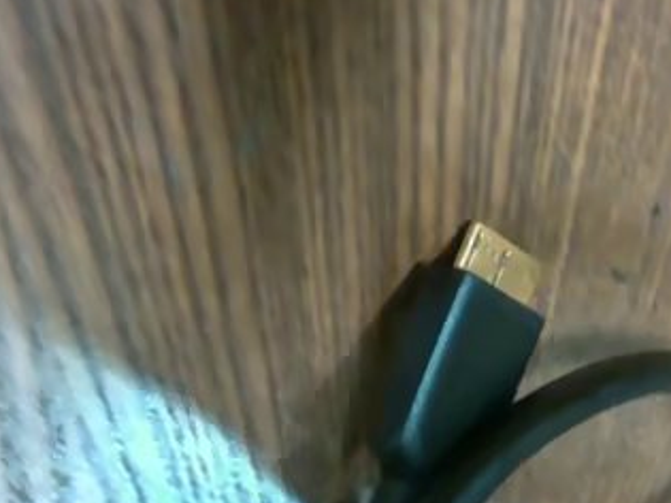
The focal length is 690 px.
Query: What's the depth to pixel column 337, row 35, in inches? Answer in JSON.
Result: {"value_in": 2.5}
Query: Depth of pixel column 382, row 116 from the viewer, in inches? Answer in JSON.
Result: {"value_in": 2.6}
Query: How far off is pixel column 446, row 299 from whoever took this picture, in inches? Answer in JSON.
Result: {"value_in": 2.9}
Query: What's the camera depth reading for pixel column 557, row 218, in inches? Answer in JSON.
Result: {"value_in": 3.1}
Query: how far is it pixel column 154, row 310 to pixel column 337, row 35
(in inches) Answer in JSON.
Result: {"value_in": 1.3}
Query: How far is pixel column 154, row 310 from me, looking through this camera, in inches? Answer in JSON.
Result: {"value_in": 2.9}
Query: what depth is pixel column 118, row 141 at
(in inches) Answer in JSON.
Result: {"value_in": 2.5}
